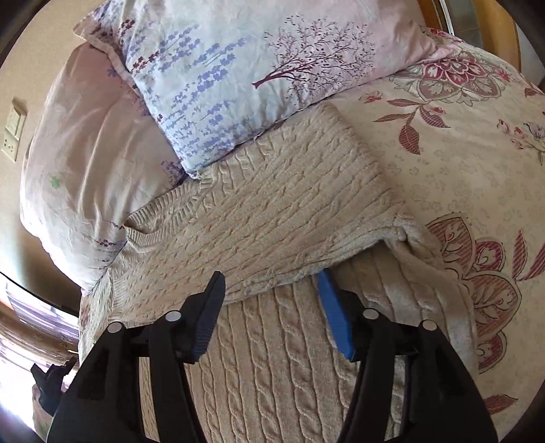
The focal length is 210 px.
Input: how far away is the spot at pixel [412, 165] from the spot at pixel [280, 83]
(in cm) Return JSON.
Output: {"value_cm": 15.1}
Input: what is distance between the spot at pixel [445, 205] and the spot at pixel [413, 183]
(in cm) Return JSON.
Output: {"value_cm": 2.9}
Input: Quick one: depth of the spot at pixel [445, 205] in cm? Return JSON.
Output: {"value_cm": 9.9}
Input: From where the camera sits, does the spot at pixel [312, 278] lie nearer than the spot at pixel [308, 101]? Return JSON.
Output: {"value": true}
